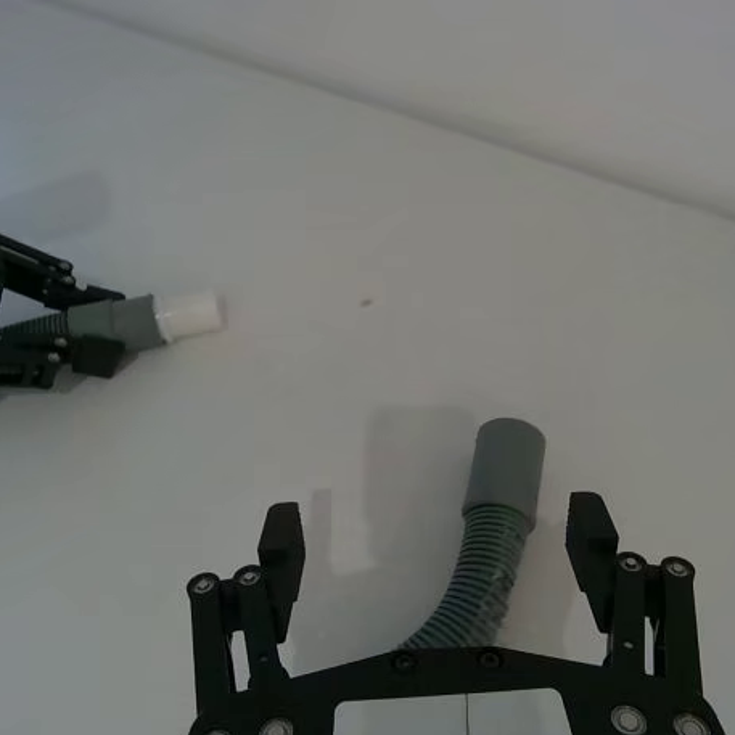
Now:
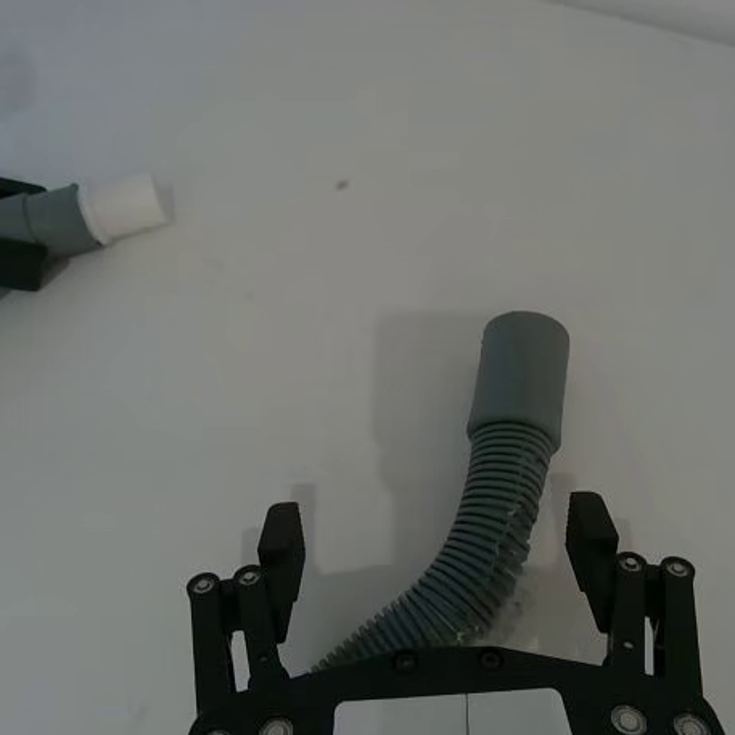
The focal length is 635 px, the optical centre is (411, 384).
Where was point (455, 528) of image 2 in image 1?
[451, 587]
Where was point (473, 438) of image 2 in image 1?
[466, 517]
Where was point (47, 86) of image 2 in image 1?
[122, 205]
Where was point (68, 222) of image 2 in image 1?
[143, 324]
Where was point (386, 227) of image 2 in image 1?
[401, 341]
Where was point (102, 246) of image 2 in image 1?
[166, 344]
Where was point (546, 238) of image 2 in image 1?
[530, 356]
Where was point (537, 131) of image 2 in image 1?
[527, 266]
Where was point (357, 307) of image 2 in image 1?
[376, 406]
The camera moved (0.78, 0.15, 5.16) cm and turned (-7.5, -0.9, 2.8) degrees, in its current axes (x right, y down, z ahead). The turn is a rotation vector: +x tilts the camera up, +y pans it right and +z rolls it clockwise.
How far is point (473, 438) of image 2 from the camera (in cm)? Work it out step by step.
Same point in image 1: (466, 517)
Lens distortion: small
Corrected for the turn = (466, 517) rotated by (7.5, 0.9, -2.8) degrees = (479, 429)
Shift in y = 429 - 438 = -9 px, too small to triangulate
Estimated depth ≈ 18.3 cm
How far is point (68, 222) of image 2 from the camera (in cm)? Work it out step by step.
Same point in image 1: (143, 324)
Lens distortion: small
Corrected for the turn = (143, 324) rotated by (7.5, 0.9, -2.8) degrees = (145, 253)
Shift in x = 145 - 68 = 77 px
Pixels from centre = 145 - 411 = -266 px
Depth = (focal length * move right - pixels from centre * move ahead) / shift = (635 * 0.78 - (-266) * 5.16) / 77 = (495.3 - (-1372.56)) / 77 = 1867.86 / 77 = 24.3 cm
